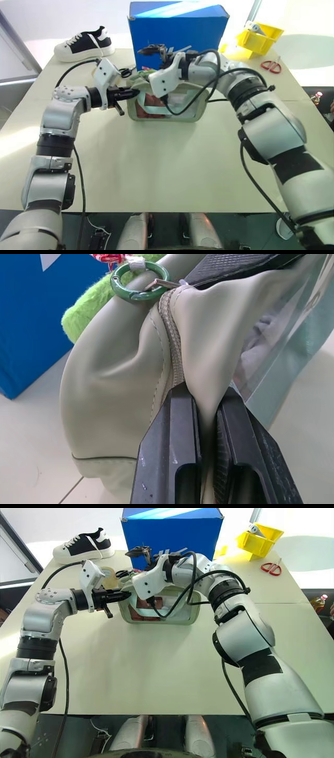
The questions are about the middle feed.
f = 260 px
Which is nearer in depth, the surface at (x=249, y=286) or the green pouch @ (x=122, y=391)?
the surface at (x=249, y=286)
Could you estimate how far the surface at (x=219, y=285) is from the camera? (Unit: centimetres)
8.2 cm
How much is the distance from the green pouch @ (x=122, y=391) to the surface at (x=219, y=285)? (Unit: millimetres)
53 mm
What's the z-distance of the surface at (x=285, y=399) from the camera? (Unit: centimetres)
22.6 cm
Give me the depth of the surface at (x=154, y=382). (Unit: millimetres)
101 mm
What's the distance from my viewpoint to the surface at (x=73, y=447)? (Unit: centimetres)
12.4 cm
